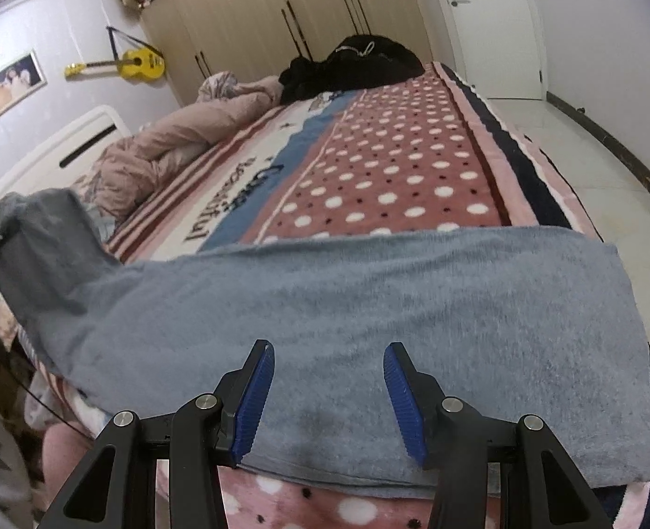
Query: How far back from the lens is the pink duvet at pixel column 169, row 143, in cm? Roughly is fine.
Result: 86 cm
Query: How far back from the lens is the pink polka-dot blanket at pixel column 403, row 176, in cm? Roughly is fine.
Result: 30 cm
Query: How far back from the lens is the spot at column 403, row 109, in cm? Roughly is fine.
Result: 51 cm
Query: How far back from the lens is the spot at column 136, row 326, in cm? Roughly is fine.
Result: 26 cm
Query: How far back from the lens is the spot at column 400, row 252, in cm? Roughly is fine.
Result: 21 cm
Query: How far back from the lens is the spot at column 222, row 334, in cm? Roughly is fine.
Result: 21 cm
